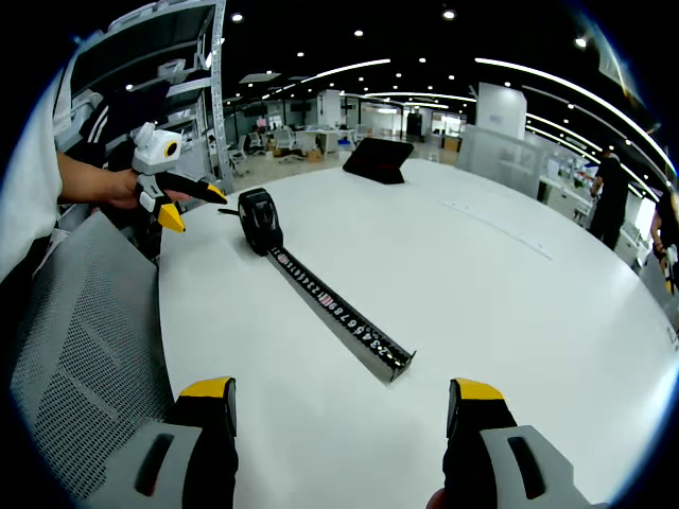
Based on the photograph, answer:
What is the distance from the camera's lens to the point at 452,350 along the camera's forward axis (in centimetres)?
18.2

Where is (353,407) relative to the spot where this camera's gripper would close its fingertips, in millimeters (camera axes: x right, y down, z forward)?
(4, 43, 21)

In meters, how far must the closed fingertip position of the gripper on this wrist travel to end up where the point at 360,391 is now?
0.05

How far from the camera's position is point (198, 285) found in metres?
0.26

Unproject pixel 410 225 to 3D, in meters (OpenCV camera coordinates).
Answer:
(0.114, -0.075, 0.369)

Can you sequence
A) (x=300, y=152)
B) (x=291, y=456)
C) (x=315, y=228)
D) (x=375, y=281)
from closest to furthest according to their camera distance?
(x=291, y=456) → (x=375, y=281) → (x=315, y=228) → (x=300, y=152)

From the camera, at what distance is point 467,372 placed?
0.534 feet

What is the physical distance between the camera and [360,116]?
4974 mm

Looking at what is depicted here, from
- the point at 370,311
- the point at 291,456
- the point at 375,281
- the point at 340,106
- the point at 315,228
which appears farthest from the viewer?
the point at 340,106

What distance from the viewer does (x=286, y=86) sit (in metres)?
4.29

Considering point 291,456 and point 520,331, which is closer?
point 291,456

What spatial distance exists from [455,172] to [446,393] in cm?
83.8

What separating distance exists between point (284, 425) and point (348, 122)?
6299 millimetres

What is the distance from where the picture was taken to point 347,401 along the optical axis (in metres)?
0.15

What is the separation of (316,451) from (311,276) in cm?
17.8

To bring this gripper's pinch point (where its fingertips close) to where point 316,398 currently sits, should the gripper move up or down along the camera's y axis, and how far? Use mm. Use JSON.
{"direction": "down", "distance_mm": 38}

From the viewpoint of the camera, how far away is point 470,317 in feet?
0.69

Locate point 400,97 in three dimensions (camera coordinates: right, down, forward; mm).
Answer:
(1574, -4745, 4720)

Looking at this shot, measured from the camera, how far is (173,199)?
284 millimetres

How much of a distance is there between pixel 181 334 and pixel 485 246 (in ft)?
1.47

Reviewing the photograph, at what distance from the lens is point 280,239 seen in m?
0.30

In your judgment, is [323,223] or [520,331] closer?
[520,331]

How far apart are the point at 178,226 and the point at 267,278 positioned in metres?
0.14

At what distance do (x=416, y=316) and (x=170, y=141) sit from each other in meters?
0.42

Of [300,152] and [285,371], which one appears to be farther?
[300,152]

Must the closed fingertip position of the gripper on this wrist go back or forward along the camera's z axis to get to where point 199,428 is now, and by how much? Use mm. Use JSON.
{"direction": "back", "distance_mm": 74}

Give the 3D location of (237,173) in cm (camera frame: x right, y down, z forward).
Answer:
(-196.4, -176.6, 355.6)
